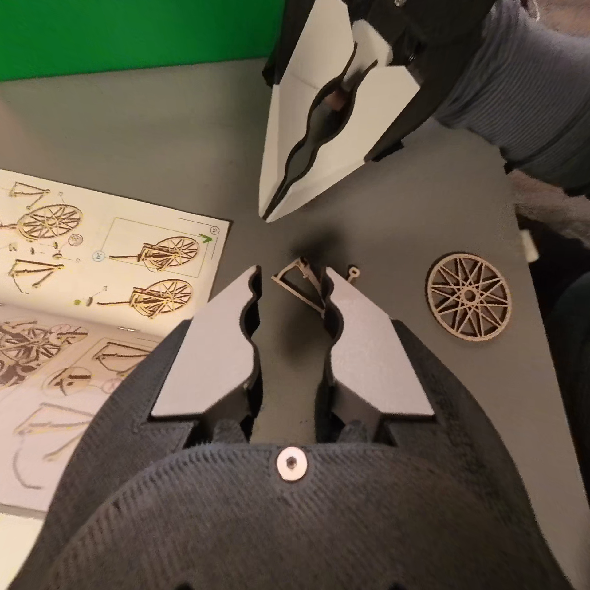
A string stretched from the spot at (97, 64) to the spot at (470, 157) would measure thirty-one centimetres.
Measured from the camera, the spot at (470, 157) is twenty-two centimetres away.
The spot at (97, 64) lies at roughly nineteen centimetres from the camera.
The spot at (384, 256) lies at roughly nineteen centimetres from the camera.
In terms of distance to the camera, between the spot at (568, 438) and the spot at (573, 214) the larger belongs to the spot at (573, 214).
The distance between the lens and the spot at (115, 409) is six centimetres.
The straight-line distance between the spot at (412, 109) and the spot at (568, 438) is twenty-four centimetres.
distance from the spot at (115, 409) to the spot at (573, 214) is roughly one hundred sixty-six centimetres
